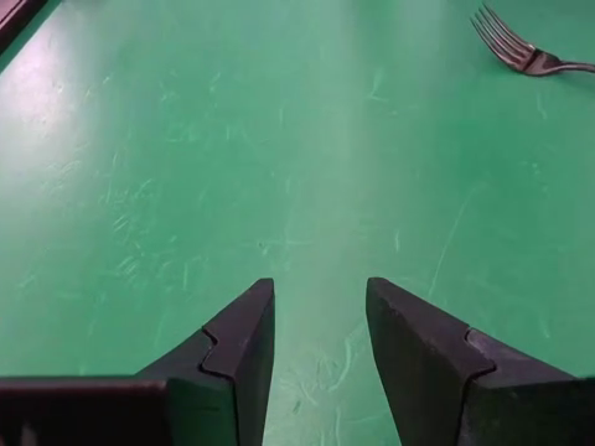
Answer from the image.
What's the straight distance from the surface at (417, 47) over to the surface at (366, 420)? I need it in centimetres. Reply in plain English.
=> The straight-line distance between the surface at (417, 47) and the surface at (366, 420) is 27.0cm.
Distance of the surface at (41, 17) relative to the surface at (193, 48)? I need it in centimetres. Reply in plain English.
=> In the real scene, the surface at (193, 48) and the surface at (41, 17) are separated by 26.2cm, point to point.
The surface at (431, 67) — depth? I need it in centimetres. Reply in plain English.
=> The surface at (431, 67) appears at a camera distance of 30.1cm.
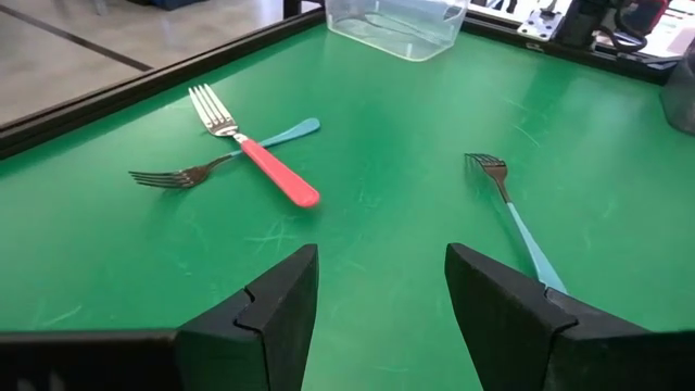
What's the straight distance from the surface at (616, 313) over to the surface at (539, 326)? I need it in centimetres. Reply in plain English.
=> The straight-line distance between the surface at (616, 313) and the surface at (539, 326) is 22.6cm.
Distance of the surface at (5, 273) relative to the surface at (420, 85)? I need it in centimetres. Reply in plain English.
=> In the real scene, the surface at (420, 85) and the surface at (5, 273) are separated by 42.3cm, point to point.
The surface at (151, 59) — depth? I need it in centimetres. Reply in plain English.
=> The surface at (151, 59) appears at a camera distance of 217.9cm.
